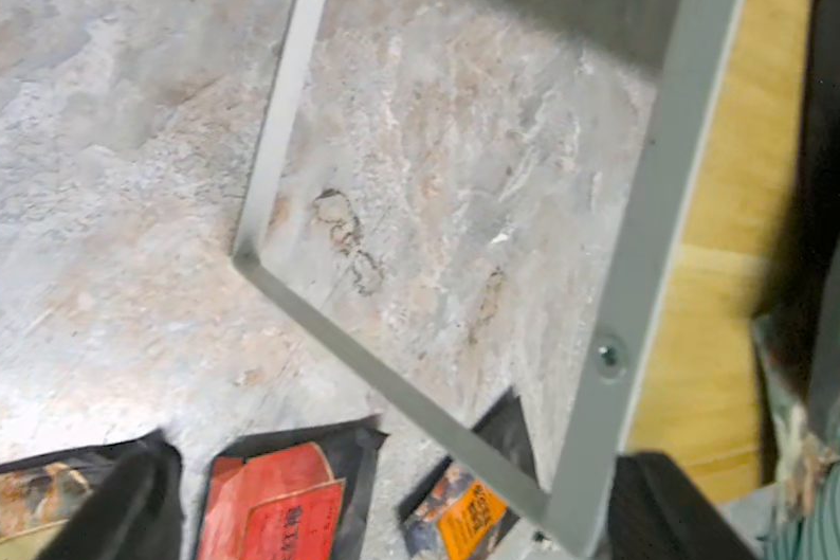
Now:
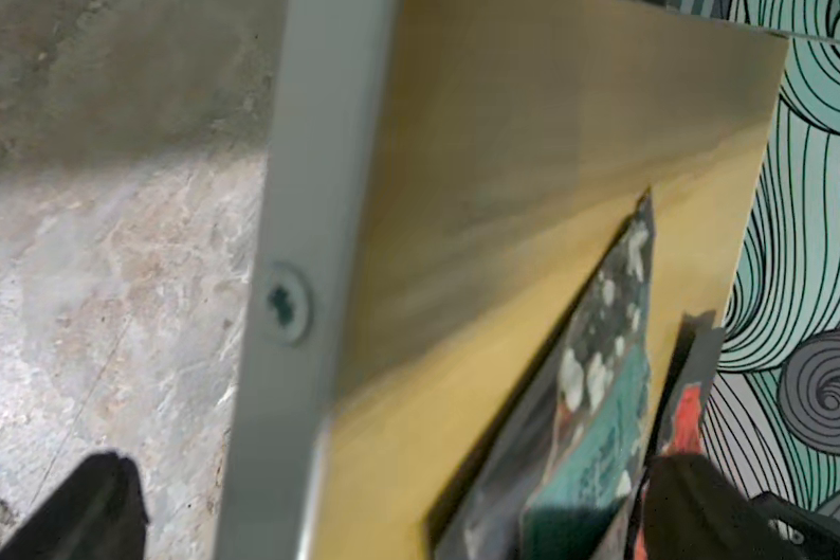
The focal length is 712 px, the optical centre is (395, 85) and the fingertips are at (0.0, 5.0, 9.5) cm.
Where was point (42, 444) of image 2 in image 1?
[386, 187]
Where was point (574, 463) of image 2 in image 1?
out of view
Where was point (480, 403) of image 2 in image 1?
out of view
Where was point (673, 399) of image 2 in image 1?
out of view
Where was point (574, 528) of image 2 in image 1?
out of view
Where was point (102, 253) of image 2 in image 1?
[446, 53]
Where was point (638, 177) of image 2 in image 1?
out of view
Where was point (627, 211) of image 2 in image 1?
out of view
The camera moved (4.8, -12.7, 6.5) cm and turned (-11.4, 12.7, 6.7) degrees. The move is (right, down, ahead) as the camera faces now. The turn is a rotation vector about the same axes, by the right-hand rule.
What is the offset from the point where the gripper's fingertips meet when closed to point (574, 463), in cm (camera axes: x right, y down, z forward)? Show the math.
In image 1: out of view, so can't triangulate
Estimated depth ≈ 13.6 cm
Right of the camera ≈ 3.4 cm
Down from the camera ≈ 6.7 cm
Offset = (right, down, depth) - fingertips = (3.4, 6.7, 13.6) - (0.0, 5.0, 9.5) = (3.4, 1.7, 4.1) cm
Between the fingers? no
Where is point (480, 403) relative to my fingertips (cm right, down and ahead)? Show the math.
In image 1: out of view, so can't triangulate
Estimated depth ≈ 10.5 cm
Right of the camera ≈ 1.3 cm
Down from the camera ≈ 4.4 cm
Offset = (right, down, depth) - fingertips = (1.3, 4.4, 10.5) - (0.0, 5.0, 9.5) = (1.3, -0.6, 1.0) cm
Between the fingers? maybe
